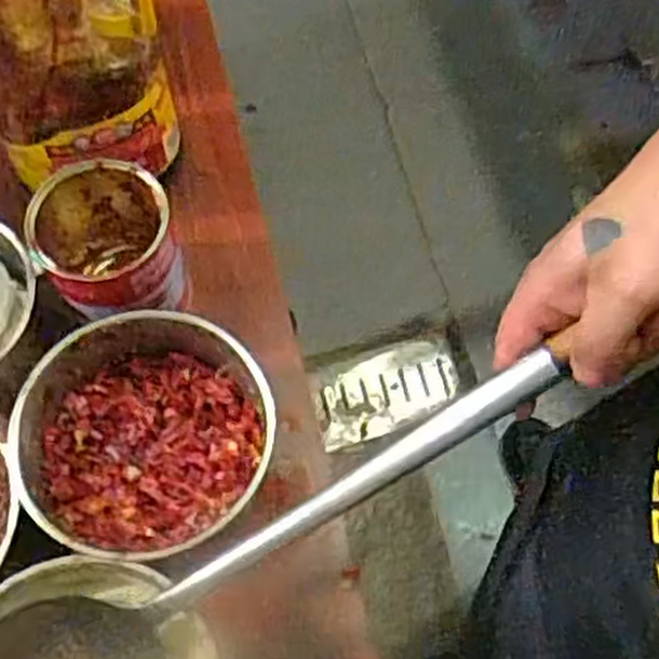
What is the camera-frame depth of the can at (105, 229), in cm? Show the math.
Edges: (25, 238), (176, 239)
Physical size parallel to the image plane ≈ 11.9 cm
Size in pixels = √((176 - 25)² + (239 - 238)²) = 151 px
Focal length ≈ 860 px
Depth = focal length · physical size / size in pixels = 860 · 11.9 / 151 = 67.8 cm
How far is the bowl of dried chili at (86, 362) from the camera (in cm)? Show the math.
Edges: (7, 435), (275, 435)
Physical size parallel to the image plane ≈ 19.3 cm
Size in pixels = 275 - 7 = 268 px
Depth = focal length · physical size / size in pixels = 860 · 19.3 / 268 = 61.9 cm
